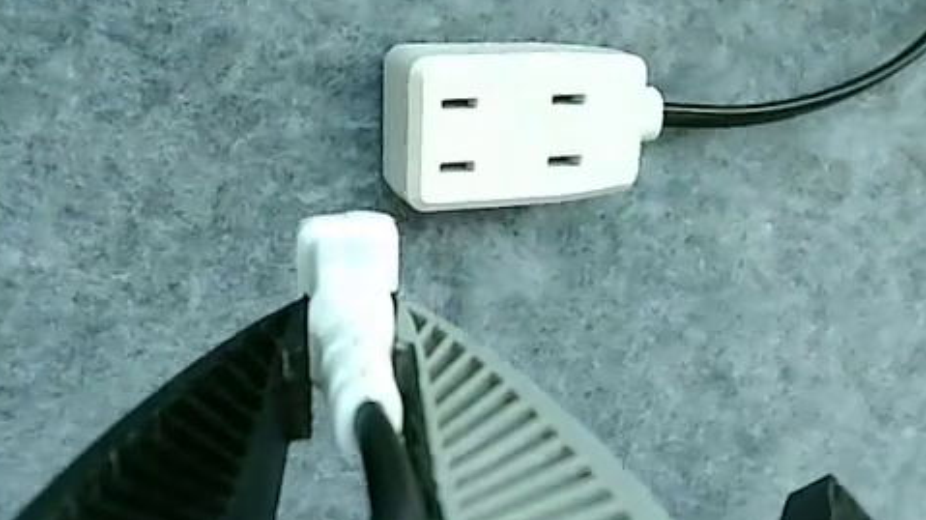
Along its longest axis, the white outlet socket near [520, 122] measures 6.0 centimetres.
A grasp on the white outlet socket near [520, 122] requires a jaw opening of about 3.2 centimetres.
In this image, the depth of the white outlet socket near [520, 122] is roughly 17.3 centimetres.
